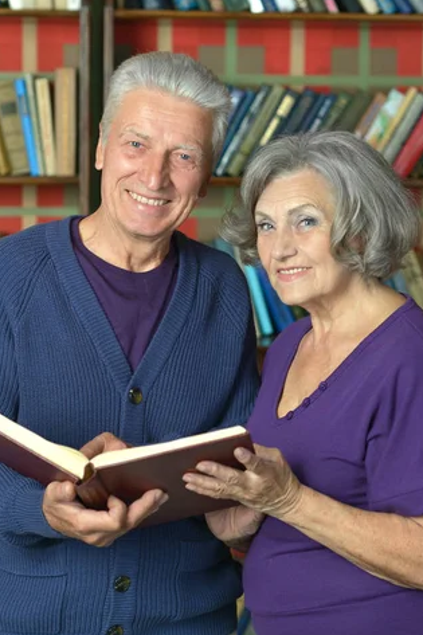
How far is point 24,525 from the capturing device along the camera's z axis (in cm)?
163

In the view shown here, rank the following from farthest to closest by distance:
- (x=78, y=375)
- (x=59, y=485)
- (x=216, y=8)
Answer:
(x=216, y=8)
(x=78, y=375)
(x=59, y=485)

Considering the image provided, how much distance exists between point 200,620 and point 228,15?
2.32m

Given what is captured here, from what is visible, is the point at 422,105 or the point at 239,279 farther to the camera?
the point at 422,105

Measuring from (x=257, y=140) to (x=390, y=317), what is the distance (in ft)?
6.58

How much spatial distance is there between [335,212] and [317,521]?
50 cm

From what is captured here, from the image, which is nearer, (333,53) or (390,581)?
(390,581)

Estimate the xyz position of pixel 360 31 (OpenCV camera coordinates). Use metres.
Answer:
(0.52, -1.00, 3.87)

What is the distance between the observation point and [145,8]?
361cm

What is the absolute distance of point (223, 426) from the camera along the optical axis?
1.90 m

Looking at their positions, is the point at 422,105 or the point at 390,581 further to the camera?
the point at 422,105

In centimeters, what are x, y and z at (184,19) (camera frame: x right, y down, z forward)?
(-9, -103, 382)

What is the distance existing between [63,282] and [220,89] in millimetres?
422

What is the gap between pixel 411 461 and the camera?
1.61 m

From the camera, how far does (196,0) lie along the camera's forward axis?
142 inches

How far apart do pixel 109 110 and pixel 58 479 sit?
2.27 ft

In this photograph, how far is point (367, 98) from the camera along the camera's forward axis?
12.1 ft

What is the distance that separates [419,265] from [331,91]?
70 centimetres

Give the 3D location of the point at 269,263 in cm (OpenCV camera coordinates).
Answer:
(10, -9, 185)

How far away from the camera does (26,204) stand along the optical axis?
3910 mm

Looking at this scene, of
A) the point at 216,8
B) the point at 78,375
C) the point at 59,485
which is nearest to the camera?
the point at 59,485

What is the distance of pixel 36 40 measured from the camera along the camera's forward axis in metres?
3.84

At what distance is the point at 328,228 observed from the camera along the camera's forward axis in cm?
180
